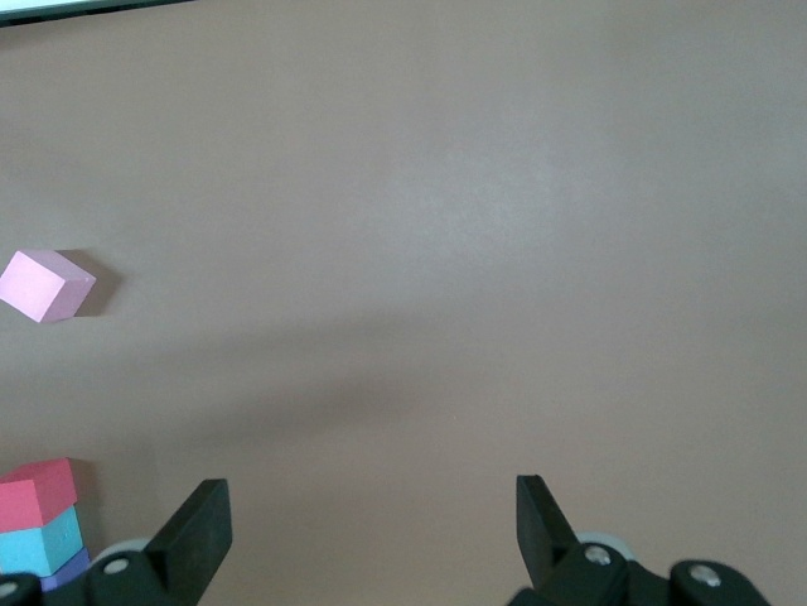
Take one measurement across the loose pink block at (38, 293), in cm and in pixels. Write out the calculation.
Actual size: about 8.2 cm
Edge pixels: (25, 315), (63, 255)
Apparent size = sqrt((63 - 25)^2 + (315 - 255)^2) = 71 px
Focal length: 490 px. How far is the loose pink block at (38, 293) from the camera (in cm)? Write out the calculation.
Depth = focal length * actual size / apparent size = 490 * 8.2 / 71 = 56.6 cm
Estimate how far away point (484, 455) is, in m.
0.627
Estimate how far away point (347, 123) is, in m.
0.590
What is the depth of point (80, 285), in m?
0.580
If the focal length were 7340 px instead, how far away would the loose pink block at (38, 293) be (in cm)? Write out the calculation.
Depth = focal length * actual size / apparent size = 7340 * 8.2 / 71 = 847.7 cm
